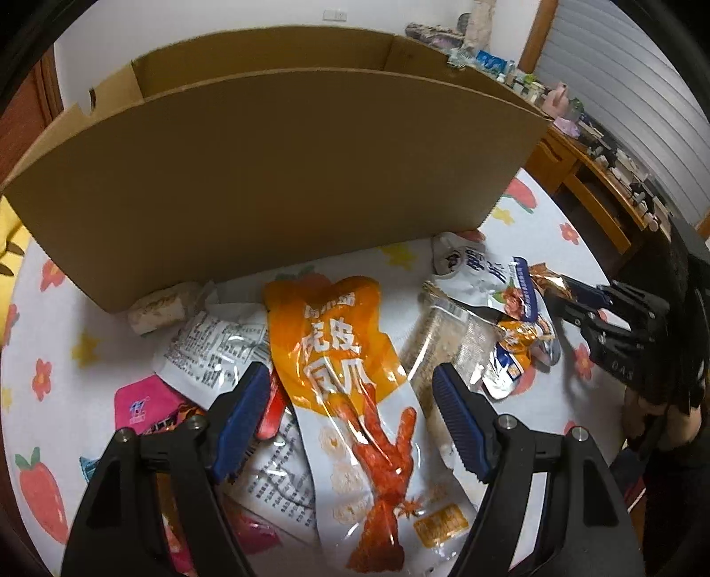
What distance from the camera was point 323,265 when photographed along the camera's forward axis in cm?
17.7

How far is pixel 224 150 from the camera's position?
83mm

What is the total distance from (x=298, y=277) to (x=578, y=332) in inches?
9.81

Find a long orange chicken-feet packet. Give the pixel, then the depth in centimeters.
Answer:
(351, 400), 11.5 centimeters

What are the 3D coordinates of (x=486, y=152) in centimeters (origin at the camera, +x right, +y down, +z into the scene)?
(7.9, -8.4, 13.1)

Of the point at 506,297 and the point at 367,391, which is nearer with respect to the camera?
the point at 367,391

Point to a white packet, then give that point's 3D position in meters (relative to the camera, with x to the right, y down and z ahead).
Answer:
[213,351], at (-0.066, 0.027, 0.115)

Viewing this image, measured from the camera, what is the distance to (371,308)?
151mm

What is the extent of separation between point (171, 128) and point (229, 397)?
9.7 centimetres

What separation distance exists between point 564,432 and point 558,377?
45mm

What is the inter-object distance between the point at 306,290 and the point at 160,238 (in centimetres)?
8.7

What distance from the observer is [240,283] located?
6.36 inches

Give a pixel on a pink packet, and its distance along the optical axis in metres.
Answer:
[142,404], 0.108 metres

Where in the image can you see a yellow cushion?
[7, 236]

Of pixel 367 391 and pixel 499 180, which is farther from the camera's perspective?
pixel 499 180

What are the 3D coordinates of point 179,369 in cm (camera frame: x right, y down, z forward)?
(-8.6, 3.7, 11.2)

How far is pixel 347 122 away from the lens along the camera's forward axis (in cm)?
9.2

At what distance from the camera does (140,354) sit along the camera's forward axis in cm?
12.6

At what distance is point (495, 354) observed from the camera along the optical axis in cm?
15.8

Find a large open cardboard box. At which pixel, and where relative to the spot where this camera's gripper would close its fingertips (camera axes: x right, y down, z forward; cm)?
(275,178), offset (-3.3, -8.5, -2.4)

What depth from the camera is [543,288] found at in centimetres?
18.8

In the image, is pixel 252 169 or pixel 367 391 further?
pixel 367 391
